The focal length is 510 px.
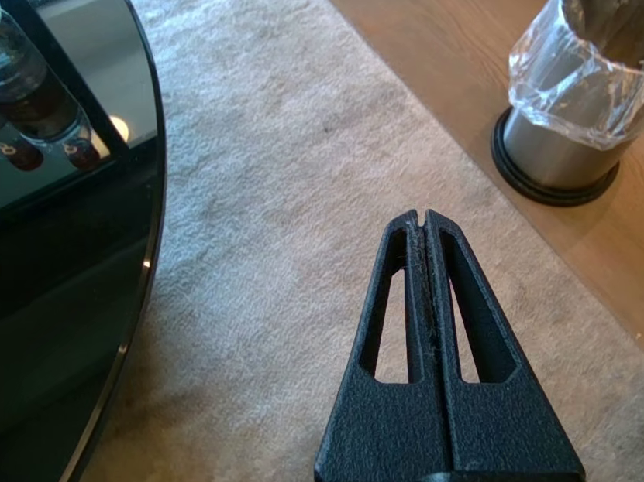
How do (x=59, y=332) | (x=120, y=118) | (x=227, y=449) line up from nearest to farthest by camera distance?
(x=59, y=332), (x=120, y=118), (x=227, y=449)

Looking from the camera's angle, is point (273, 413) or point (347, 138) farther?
point (347, 138)

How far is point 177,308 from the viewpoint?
2.628ft

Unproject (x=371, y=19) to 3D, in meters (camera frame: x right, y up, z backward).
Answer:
(0.104, 0.454, -1.048)

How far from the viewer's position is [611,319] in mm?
744

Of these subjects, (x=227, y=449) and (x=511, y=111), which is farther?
(x=511, y=111)

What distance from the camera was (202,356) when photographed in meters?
0.77

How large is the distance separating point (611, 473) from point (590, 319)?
22.4 cm

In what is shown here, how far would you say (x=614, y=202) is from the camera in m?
0.83

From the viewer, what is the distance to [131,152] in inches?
15.25

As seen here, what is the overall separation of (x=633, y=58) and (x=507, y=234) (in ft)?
1.05

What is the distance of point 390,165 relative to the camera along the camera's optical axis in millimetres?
889

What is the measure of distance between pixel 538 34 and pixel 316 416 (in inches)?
23.70

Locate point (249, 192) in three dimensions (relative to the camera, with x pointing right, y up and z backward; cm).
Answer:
(-12.0, 8.1, -88.1)

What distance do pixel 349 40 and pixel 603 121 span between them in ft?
1.92

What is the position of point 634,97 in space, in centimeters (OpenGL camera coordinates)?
(36.6, 17.0, -56.1)

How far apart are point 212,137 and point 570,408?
739mm

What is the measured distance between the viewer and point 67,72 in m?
0.43

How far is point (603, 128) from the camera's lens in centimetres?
57.2

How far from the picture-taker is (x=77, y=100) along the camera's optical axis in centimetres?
41.6

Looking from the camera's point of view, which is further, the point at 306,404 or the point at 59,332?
the point at 306,404

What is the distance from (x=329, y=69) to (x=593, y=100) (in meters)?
0.54

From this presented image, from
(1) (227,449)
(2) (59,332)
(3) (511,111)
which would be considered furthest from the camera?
(3) (511,111)
